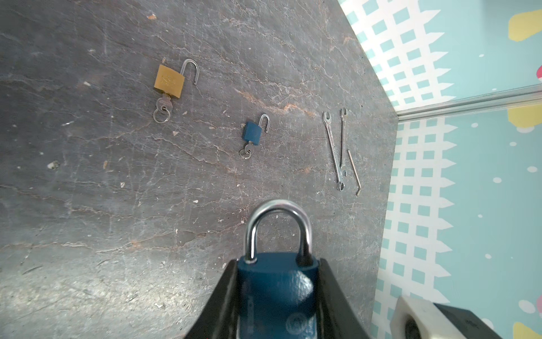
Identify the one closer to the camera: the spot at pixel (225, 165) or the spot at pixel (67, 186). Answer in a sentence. Between the spot at pixel (225, 165) and the spot at pixel (67, 186), the one closer to the camera is the spot at pixel (67, 186).
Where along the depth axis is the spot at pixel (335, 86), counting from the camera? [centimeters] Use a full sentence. The distance from the camera to the spot at pixel (335, 86) comes out to 42.6 cm.
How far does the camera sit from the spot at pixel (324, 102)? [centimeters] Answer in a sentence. The distance between the lens and the spot at pixel (324, 102) is 39.7 cm.
